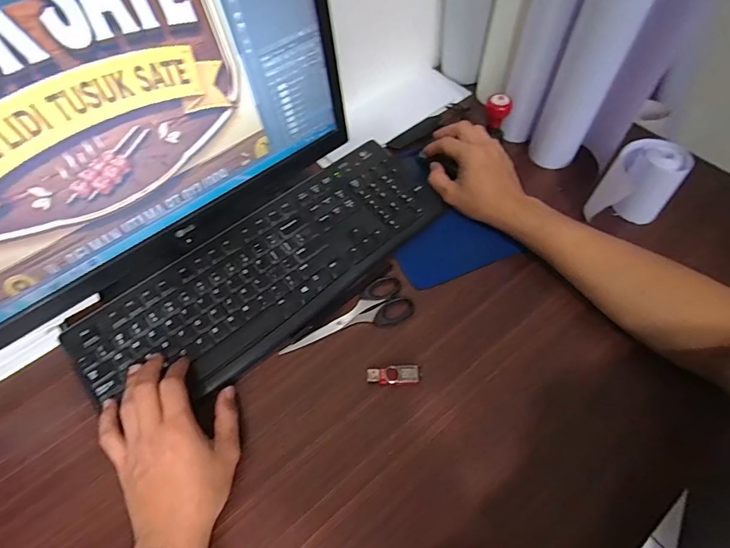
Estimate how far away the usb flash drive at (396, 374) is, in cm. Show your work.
Opposite edges: (366, 374), (419, 374)
Actual size parallel to the image plane ≈ 5.4 cm
Apparent size = 419 − 366 = 53 px
Focal length ≈ 400 px
Depth = focal length × actual size ÷ apparent size = 400 × 5.4 ÷ 53 = 40.8 cm
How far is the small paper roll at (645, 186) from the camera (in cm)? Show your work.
Opposite edges: (646, 138), (588, 221)
Actual size parallel to the image plane ≈ 12.3 cm
Apparent size = √((646 − 588)² + (221 − 138)²) = 101 px
Depth = focal length × actual size ÷ apparent size = 400 × 12.3 ÷ 101 = 48.7 cm
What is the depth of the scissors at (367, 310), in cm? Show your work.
Opposite edges: (280, 355), (399, 280)
Actual size parallel to the image plane ≈ 15.5 cm
Apparent size = √((399 − 280)² + (355 − 280)²) = 141 px
Depth = focal length × actual size ÷ apparent size = 400 × 15.5 ÷ 141 = 44.0 cm
